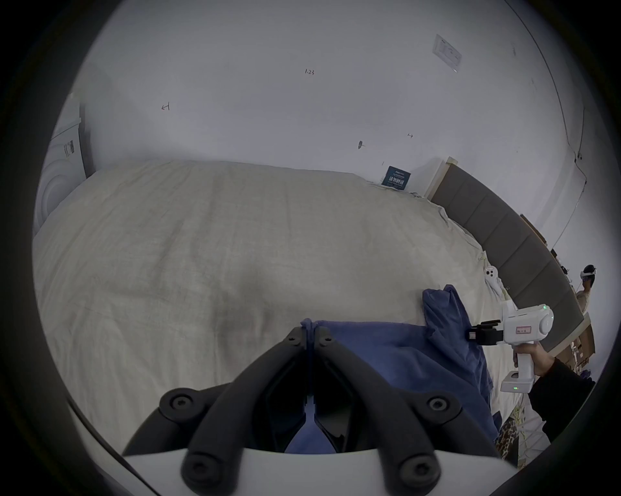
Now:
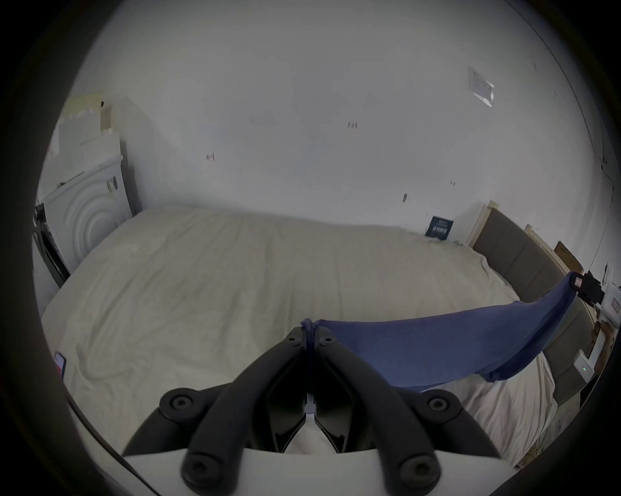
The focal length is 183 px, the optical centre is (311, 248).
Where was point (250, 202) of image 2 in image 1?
[203, 150]
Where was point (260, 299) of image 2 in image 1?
[204, 224]
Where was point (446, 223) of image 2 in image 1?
[403, 175]
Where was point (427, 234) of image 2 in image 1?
[383, 184]
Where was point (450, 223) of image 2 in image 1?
[407, 175]
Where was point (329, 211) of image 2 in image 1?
[283, 155]
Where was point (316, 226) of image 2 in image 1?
[269, 168]
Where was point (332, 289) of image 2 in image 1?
[281, 215]
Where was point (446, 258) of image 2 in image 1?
[403, 203]
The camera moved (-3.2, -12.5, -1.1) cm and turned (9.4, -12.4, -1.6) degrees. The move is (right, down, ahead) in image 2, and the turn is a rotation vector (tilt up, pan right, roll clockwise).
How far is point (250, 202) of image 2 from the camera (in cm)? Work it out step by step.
In image 1: (203, 150)
Lens distortion: too large to triangulate
Depth ≈ 86.6 cm
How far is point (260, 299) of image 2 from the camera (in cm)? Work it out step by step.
In image 1: (204, 224)
Lens distortion: too large to triangulate
Depth ≈ 43.8 cm
